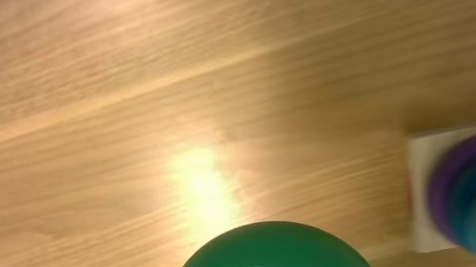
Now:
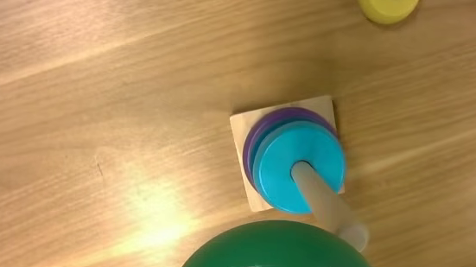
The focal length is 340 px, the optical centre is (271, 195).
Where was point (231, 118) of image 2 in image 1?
[411, 142]
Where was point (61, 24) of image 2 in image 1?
[209, 22]
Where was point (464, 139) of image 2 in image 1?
out of view
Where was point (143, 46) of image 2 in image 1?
[306, 48]
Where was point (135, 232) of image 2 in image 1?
out of view
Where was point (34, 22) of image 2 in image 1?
[178, 20]
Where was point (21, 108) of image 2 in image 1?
[154, 124]
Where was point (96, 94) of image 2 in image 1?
[241, 108]
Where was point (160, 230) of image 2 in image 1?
hidden
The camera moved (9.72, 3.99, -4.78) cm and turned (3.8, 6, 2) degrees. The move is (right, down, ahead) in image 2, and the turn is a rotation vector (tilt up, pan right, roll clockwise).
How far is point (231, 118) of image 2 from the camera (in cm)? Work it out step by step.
In image 1: (411, 142)
Lens distortion: small
Without the rotation = (411, 142) rotated by (-3.8, -6, -2) degrees = (369, 162)
Parallax in x = 369 − 231 = 138 px
Pixels from centre = 369 − 271 = 98 px
Depth = (focal length × move right − pixels from centre × move ahead) / parallax = (340 × 9.72 − 98 × (-4.78)) / 138 = (3304.8 − (-468.44)) / 138 = 3773.24 / 138 = 27.3 cm
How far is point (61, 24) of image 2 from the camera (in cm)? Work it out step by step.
In image 1: (209, 22)
Lens distortion: small
Without the rotation = (209, 22) rotated by (-3.8, -6, -2) degrees = (168, 48)
Parallax in x = 168 − 61 = 107 px
Pixels from centre = 168 − 271 = -103 px
Depth = (focal length × move right − pixels from centre × move ahead) / parallax = (340 × 9.72 − (-103) × (-4.78)) / 107 = (3304.8 − 492.34) / 107 = 2812.46 / 107 = 26.3 cm
